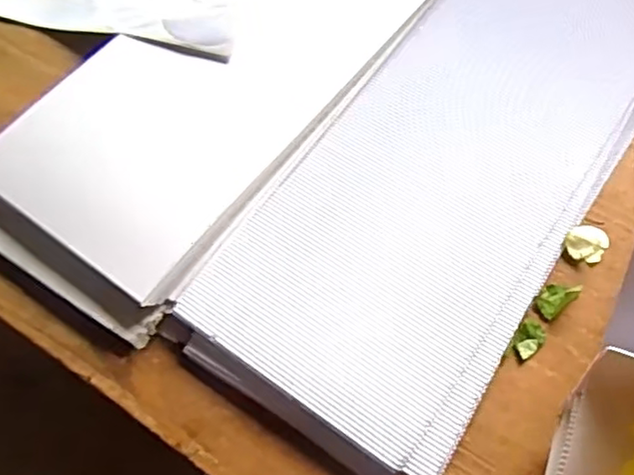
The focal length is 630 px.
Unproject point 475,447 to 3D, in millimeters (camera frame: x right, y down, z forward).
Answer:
(116, 151, 453)

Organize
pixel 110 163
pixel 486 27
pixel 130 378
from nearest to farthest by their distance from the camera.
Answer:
1. pixel 130 378
2. pixel 486 27
3. pixel 110 163

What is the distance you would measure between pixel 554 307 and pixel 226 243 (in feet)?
0.878

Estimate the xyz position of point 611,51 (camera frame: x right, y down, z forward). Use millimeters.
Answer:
(284, -180, 561)

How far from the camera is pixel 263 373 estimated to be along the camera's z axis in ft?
1.586

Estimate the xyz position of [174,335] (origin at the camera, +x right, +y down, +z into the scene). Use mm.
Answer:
(-103, 73, 522)

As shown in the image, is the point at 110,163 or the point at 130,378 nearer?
the point at 130,378

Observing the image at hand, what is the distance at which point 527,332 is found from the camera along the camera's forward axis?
47.7cm

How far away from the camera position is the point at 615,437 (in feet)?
1.059

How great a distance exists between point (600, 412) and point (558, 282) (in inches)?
6.93

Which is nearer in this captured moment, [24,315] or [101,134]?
[24,315]

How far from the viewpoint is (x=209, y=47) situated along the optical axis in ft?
1.964

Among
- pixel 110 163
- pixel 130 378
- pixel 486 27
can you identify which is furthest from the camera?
pixel 110 163

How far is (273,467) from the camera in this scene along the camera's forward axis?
18.81 inches

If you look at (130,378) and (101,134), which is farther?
(101,134)

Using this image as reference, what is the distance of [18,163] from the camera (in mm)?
620

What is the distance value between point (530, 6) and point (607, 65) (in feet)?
0.329

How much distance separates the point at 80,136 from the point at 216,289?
0.221 meters

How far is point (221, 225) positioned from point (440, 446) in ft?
0.806

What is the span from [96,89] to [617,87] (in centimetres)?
48.0

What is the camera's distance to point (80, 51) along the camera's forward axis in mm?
641

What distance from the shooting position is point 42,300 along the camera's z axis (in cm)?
54.9

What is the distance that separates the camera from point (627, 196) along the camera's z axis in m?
0.507
